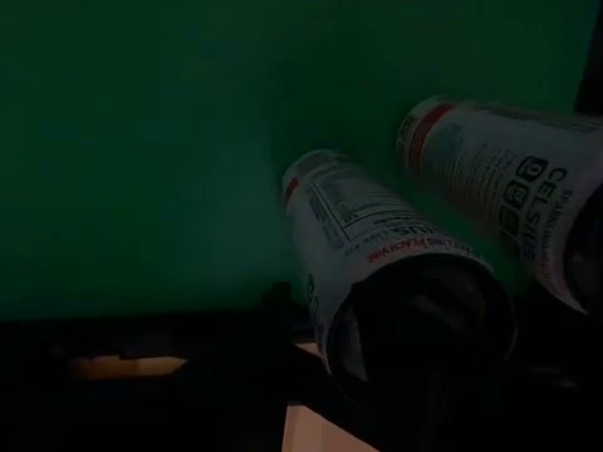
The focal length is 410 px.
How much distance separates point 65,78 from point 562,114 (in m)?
0.233

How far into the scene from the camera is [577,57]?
0.809 feet

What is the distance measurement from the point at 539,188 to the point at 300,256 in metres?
0.079

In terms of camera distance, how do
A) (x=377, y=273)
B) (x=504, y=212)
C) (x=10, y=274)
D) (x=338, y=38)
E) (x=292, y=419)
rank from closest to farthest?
(x=377, y=273), (x=504, y=212), (x=338, y=38), (x=10, y=274), (x=292, y=419)

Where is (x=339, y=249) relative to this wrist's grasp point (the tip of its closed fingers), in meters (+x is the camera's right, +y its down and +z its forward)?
(0.006, -0.013, 0.012)

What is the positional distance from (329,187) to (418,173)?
0.070 meters

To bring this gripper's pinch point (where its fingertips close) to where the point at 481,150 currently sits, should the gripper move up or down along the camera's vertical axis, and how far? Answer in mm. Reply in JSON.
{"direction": "up", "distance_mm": 49}

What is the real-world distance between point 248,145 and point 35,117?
11.9 cm

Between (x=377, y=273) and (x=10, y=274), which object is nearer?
(x=377, y=273)

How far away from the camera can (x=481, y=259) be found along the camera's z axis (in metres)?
0.113

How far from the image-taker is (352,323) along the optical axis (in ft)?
0.355

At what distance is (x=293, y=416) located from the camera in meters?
0.321

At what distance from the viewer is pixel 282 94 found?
0.766ft

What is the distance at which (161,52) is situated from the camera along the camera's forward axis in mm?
217

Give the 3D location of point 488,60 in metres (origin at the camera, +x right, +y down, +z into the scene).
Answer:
(0.108, -0.096, 0.241)

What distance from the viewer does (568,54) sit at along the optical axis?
245mm

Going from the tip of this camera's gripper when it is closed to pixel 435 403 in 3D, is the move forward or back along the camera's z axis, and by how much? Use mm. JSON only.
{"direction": "back", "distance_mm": 47}

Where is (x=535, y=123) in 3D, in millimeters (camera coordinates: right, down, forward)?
(80, -35, 143)

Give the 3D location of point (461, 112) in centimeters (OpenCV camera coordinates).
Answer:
(7.3, -5.2, 18.9)

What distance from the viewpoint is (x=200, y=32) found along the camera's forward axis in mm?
216

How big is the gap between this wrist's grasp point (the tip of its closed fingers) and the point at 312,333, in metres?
0.183

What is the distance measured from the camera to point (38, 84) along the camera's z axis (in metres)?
0.215

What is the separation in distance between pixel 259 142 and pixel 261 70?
4.0 centimetres

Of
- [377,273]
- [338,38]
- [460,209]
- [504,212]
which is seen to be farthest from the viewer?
[338,38]

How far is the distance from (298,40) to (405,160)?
0.089 meters

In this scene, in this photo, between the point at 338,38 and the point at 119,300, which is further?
the point at 119,300

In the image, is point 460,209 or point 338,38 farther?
point 338,38
